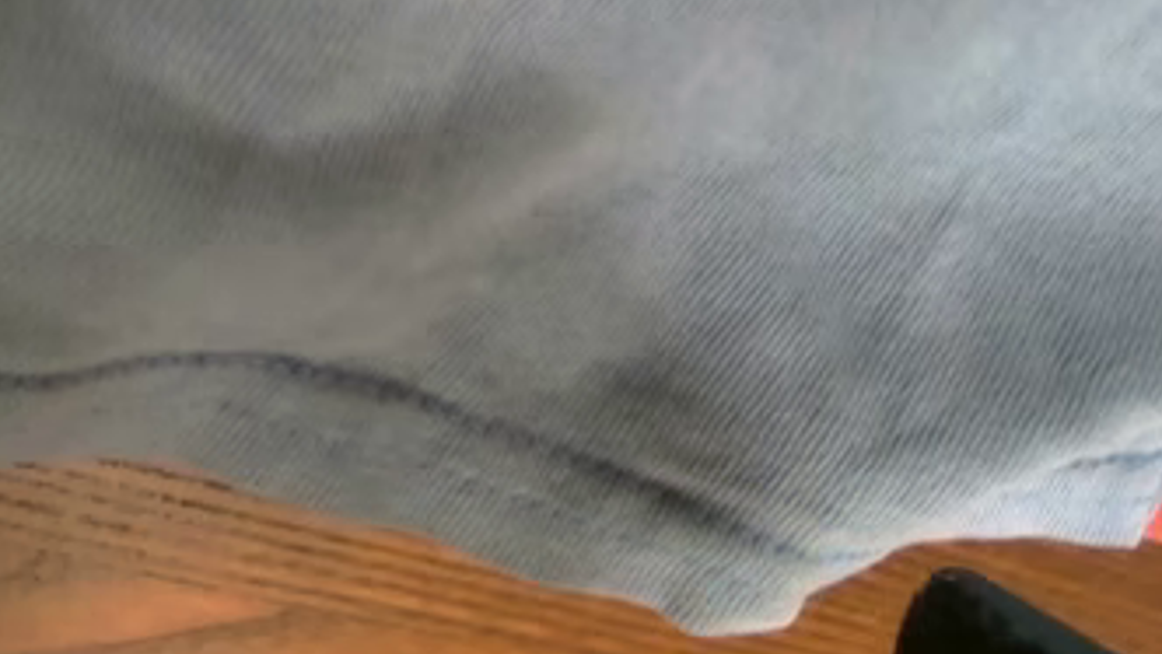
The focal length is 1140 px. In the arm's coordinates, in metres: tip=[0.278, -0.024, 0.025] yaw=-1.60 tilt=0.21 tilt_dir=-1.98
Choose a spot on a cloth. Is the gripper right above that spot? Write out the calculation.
Cloth: at (593, 68)
Where the gripper would land: (359, 345)
Offset right in the image ~ 0.024 m
Offset up in the image ~ 0.033 m
Image right, in the arm's axes = (cos(yaw), sin(yaw)) = (cos(-1.60), sin(-1.60)) = (-0.029, -1.000)
Image up, in the arm's axes = (-sin(yaw), cos(yaw)) = (1.000, -0.029)
Move = offset right * image right + offset up * image up = 0.024 * (-0.029, -1.000) + 0.033 * (1.000, -0.029) = (0.032, -0.025) m
New position = tip + move = (0.278, -0.024) + (0.032, -0.025) = (0.310, -0.049) m
Distance to move = sqrt(0.032**2 + (-0.025)**2) = 0.041 m
Lined up (within 0.02 m)? 0.041 >= 0.02, so no
